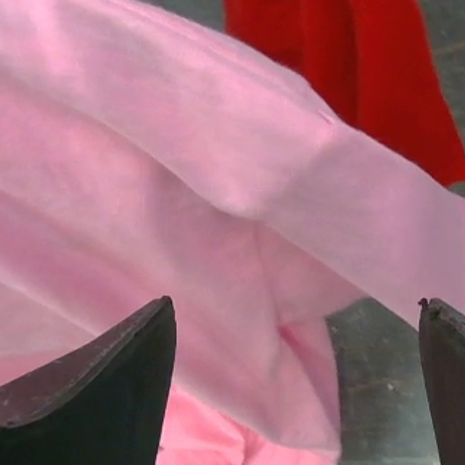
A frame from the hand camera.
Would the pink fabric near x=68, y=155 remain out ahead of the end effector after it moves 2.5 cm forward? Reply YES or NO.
YES.

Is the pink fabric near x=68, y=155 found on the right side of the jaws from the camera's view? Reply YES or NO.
NO.

